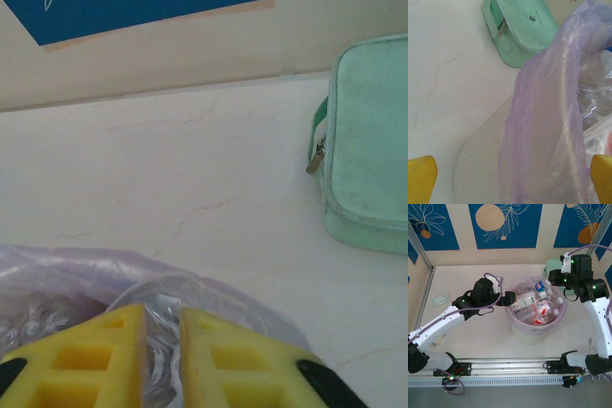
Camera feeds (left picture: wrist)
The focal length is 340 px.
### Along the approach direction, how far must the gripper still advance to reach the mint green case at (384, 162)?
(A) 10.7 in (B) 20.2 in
(A)

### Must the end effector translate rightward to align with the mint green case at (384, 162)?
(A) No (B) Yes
(B)

